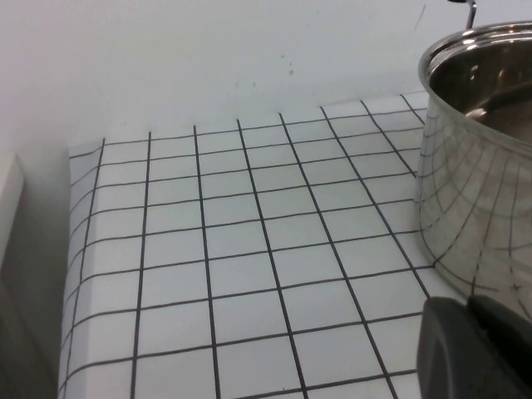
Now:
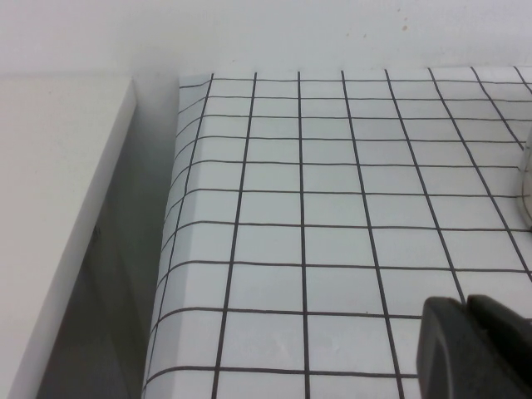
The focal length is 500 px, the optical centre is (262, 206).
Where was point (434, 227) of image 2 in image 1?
[342, 277]
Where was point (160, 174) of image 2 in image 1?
[65, 248]
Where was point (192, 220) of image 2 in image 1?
[89, 313]
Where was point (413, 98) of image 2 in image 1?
[309, 140]
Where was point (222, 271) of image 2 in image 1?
[126, 369]
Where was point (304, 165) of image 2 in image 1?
[207, 228]
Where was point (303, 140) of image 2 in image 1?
[204, 200]
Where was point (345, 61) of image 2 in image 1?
[239, 111]
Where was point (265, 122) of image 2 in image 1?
[163, 186]
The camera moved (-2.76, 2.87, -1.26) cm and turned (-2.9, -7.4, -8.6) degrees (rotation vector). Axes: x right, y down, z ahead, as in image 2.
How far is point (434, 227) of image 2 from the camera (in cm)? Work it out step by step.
Same point in image 1: (342, 277)
Lens distortion: small
Corrected for the turn = (342, 277) rotated by (2.9, 7.4, 8.6) degrees = (399, 269)
Shift in y = 269 - 227 = 42 px
Pixels from centre = 269 - 206 = 63 px
Depth = (focal length * move down - pixels from centre * move ahead) / shift = (500 * 2.87 - 63 * (-1.26)) / 42 = (1435 - (-79.38)) / 42 = 1514.38 / 42 = 36.1 cm
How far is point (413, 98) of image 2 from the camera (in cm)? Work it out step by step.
Same point in image 1: (309, 140)
Lens distortion: small
Corrected for the turn = (309, 140) rotated by (2.9, 7.4, 8.6) degrees = (387, 125)
Shift in y = 125 - 98 = 27 px
Pixels from centre = 125 - 206 = -81 px
Depth = (focal length * move down - pixels from centre * move ahead) / shift = (500 * 2.87 - (-81) * (-1.26)) / 27 = (1435 - 102.06) / 27 = 1332.94 / 27 = 49.4 cm
